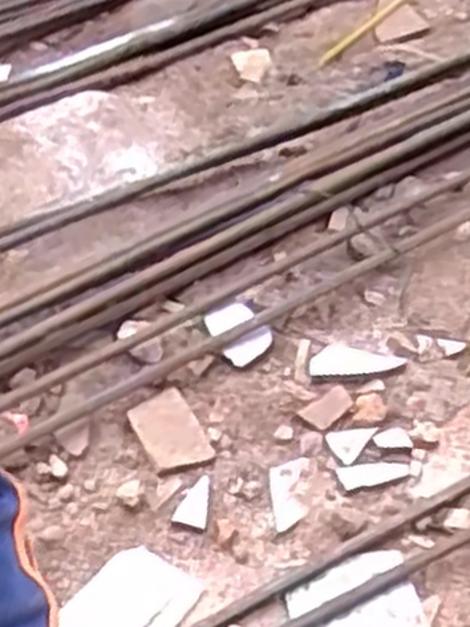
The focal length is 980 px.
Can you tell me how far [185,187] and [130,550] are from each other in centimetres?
32.3

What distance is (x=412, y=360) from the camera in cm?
74.5

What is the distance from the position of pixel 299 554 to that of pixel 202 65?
0.481 meters

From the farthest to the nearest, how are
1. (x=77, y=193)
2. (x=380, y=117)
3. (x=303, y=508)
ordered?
(x=380, y=117) → (x=77, y=193) → (x=303, y=508)

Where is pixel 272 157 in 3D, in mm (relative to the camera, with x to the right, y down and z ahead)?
(31, -128, 845)

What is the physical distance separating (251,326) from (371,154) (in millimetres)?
211

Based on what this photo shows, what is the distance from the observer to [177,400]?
27.48 inches

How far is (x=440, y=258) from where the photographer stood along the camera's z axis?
818mm

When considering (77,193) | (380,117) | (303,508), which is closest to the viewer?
(303,508)

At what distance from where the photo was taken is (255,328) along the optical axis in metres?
0.737

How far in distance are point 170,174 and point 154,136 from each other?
0.177ft

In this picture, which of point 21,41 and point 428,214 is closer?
point 428,214

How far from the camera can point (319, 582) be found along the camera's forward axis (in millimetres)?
621

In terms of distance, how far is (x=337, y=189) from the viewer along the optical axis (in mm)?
827

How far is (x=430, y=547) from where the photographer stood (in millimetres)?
646

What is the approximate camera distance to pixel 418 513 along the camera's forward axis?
663 mm

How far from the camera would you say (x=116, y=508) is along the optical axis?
64.3 centimetres

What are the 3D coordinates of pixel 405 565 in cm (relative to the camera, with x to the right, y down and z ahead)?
(11.2, 16.5, 63.6)

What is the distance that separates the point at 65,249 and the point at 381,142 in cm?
29.3

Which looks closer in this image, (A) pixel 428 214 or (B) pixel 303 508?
(B) pixel 303 508

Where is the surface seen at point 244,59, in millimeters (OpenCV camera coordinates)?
(8, -231, 937)

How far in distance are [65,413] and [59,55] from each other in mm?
408

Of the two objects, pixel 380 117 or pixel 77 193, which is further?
pixel 380 117
